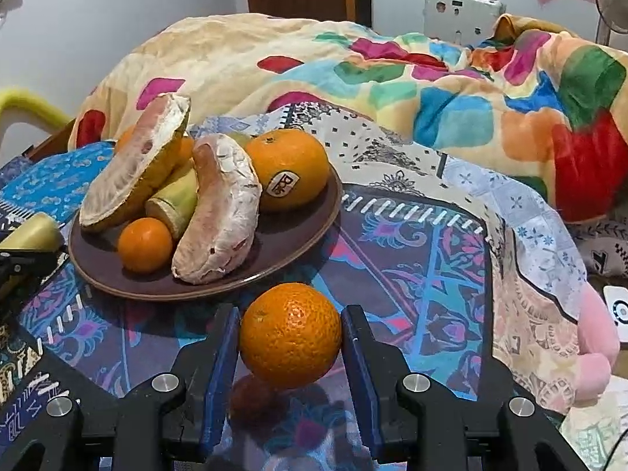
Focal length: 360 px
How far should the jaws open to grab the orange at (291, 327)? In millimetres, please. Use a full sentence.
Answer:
To fit around the orange at (291, 327), the fingers should spread 33 mm.
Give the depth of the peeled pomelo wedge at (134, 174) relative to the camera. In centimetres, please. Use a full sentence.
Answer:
Seen from the camera, the peeled pomelo wedge at (134, 174) lies at a depth of 20.9 cm.
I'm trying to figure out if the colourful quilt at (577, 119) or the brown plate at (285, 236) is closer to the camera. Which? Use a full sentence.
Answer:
Of the colourful quilt at (577, 119) and the brown plate at (285, 236), the camera is closer to the brown plate.
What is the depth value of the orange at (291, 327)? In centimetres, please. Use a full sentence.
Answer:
From where the picture was taken, the orange at (291, 327) is about 10.6 cm away.
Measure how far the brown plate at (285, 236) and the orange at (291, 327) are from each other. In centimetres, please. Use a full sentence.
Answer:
The real-world distance between the brown plate at (285, 236) and the orange at (291, 327) is approximately 11.5 cm.
